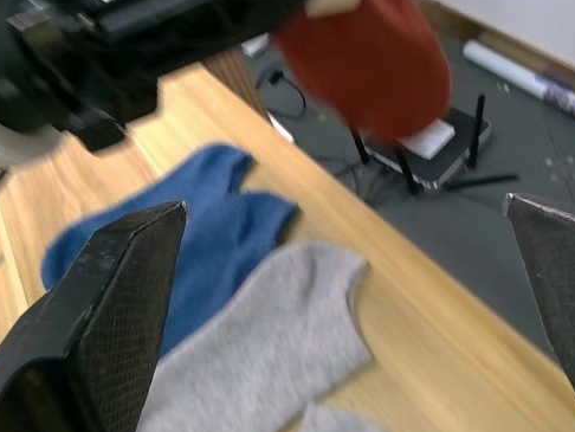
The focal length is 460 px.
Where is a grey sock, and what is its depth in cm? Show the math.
Pixel: (282, 342)
Endpoints: (214, 319), (302, 410)
Size in the image = sqrt((302 - 214)^2 + (410 - 319)^2) = 127 px
Real size: about 8.0 cm
Depth = focal length * real size / size in the image = 460 * 8.0 / 127 = 29.0 cm
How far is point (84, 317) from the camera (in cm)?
6.0
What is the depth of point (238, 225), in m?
0.34
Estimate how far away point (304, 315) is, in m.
0.29
